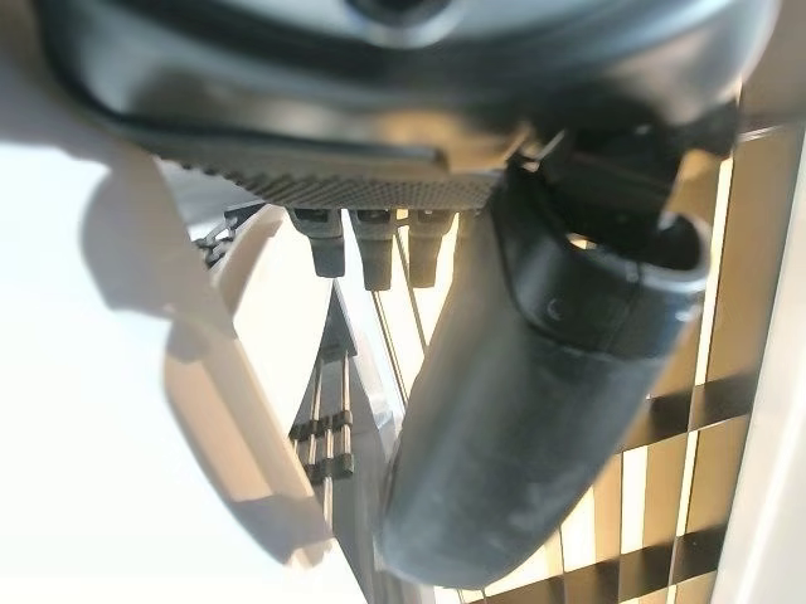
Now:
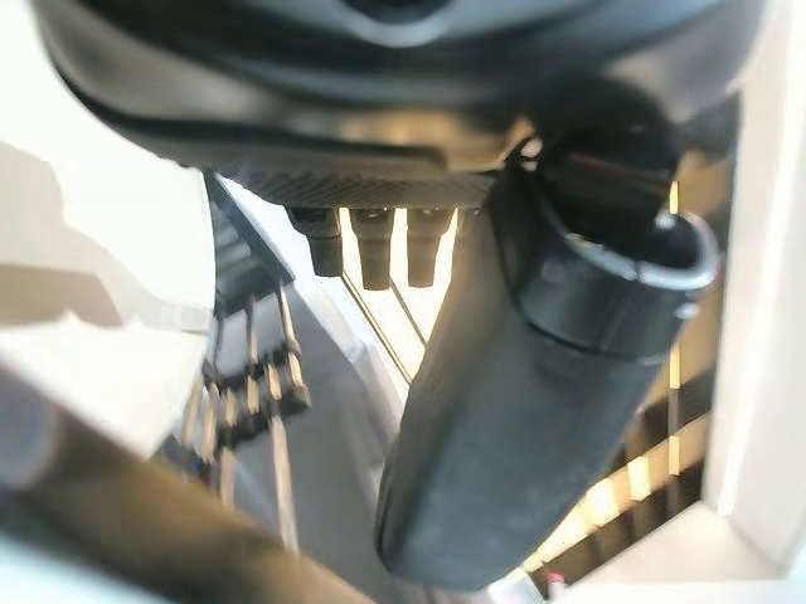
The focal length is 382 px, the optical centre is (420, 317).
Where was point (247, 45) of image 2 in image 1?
on the gripper
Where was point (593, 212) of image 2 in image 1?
on the gripper
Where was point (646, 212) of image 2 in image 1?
on the gripper
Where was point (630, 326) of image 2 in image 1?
on the gripper
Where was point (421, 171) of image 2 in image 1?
on the gripper
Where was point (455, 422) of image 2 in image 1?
on the gripper
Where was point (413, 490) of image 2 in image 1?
on the gripper
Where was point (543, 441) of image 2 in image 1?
on the gripper
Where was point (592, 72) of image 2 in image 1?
on the gripper
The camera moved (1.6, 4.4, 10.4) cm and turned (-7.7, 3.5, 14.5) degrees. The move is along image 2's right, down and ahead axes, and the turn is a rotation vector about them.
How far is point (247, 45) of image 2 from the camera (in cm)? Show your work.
In image 1: it moves with the camera, so can't triangulate
Depth ~ 4.1 cm
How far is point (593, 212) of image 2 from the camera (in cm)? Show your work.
In image 1: it moves with the camera, so can't triangulate
Depth ~ 4.9 cm
